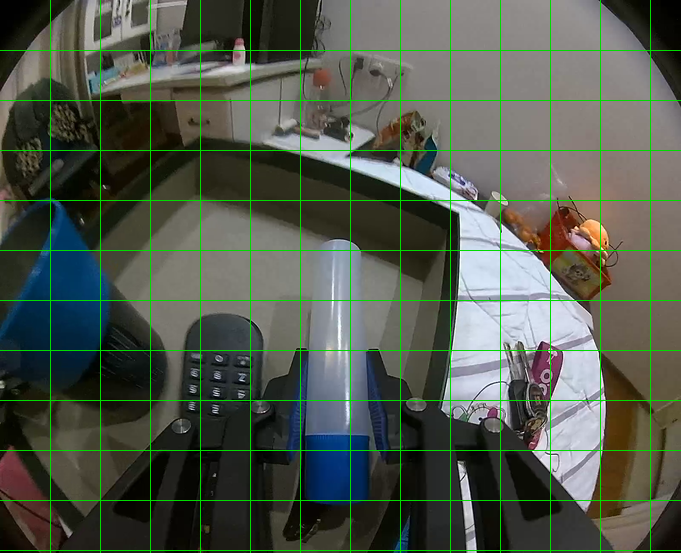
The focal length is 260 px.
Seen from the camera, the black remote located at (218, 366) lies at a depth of 12.0 centimeters.
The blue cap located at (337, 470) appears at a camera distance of 7.9 centimeters.
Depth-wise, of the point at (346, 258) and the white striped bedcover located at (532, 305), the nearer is the point at (346, 258).
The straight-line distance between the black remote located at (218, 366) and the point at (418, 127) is 96.1 centimeters.
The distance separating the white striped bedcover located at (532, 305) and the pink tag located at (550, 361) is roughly 6.9 centimeters.
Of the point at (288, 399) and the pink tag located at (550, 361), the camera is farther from the pink tag located at (550, 361).
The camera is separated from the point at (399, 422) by 7.2 centimeters.
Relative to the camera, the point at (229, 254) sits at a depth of 18.3 centimeters.
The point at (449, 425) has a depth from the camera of 6.5 centimeters.
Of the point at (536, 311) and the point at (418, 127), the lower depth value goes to the point at (536, 311).
